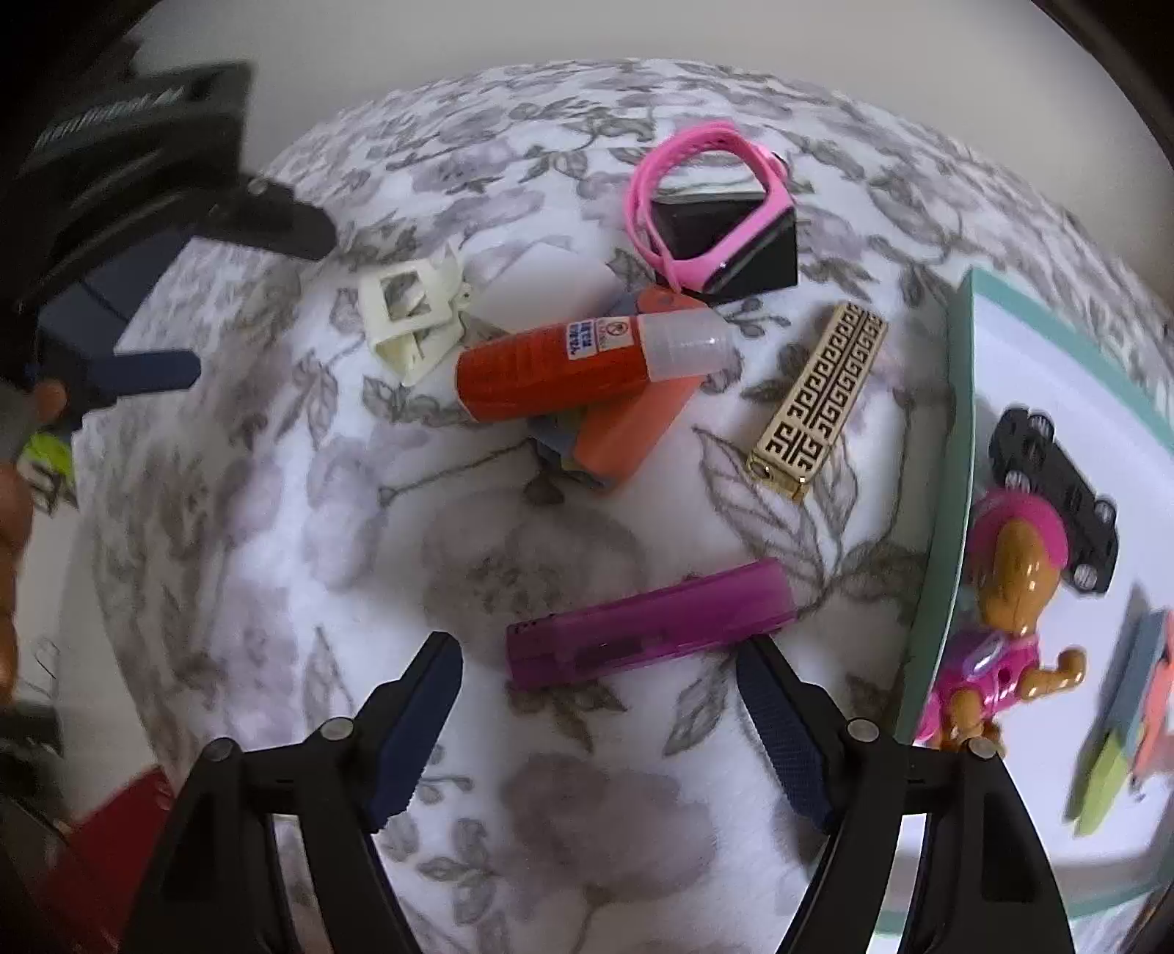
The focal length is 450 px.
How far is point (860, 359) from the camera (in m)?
0.127
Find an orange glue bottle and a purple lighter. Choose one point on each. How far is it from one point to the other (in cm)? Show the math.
Orange glue bottle: at (548, 369), depth ≈ 11.3 cm
Purple lighter: at (715, 610), depth ≈ 11.5 cm
Gap across the image ≈ 7.7 cm
Depth gap = 11.5 - 11.3 = 0.2 cm
Distance = sqrt(gap across the image^2 + depth gap^2) = sqrt(7.7^2 + 0.2^2) = 7.7 cm
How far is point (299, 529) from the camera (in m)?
0.158
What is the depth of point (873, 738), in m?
0.066
